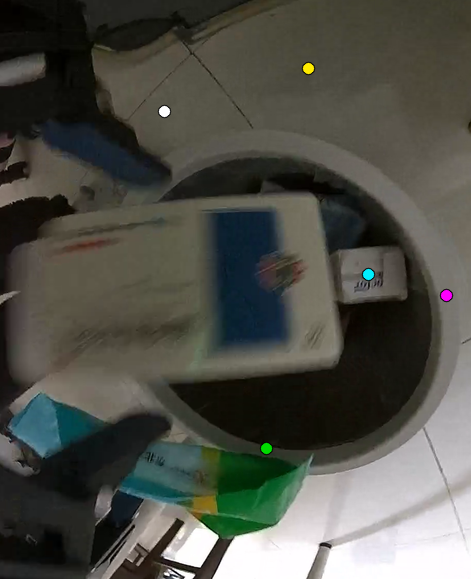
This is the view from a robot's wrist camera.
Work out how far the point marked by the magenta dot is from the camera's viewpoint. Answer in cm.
13.3 cm
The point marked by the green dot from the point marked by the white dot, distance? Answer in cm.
48.6 cm
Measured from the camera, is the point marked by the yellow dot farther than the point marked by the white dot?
no
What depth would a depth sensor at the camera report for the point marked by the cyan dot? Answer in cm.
18.8 cm
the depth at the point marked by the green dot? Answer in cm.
23.5 cm
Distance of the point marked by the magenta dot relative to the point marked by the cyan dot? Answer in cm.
6.0 cm
